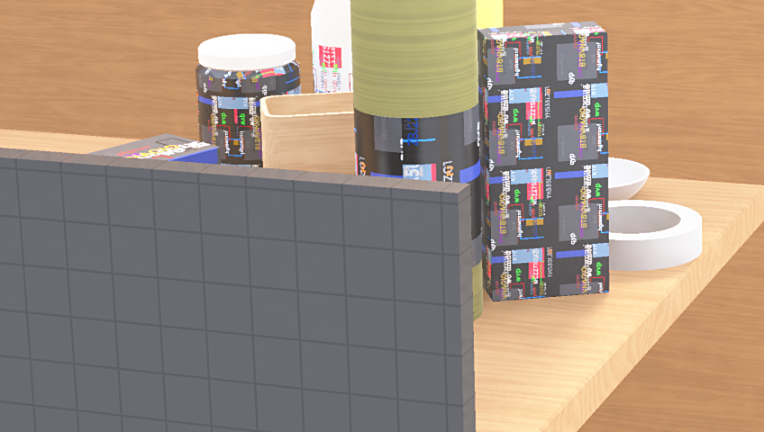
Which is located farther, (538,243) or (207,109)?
(207,109)

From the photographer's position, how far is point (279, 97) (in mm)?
2185

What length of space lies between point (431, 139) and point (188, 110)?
2.995 feet

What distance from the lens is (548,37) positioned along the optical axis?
188.4 cm

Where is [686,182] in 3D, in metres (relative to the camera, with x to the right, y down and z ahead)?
(0.253, -0.028, 2.222)

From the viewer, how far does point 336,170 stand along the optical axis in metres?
2.136

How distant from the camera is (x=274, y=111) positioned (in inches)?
86.12

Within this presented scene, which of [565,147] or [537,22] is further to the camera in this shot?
[537,22]

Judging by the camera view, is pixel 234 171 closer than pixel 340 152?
Yes

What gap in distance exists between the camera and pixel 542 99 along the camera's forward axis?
1896 millimetres

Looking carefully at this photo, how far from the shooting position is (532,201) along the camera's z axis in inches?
75.42

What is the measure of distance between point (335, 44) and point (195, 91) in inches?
19.71

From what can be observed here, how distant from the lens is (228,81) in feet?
7.362

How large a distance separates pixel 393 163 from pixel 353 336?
1.101 feet

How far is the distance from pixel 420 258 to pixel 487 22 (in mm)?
586

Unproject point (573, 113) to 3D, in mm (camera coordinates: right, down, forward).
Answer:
(137, -73, 1902)

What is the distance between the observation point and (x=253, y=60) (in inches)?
88.22
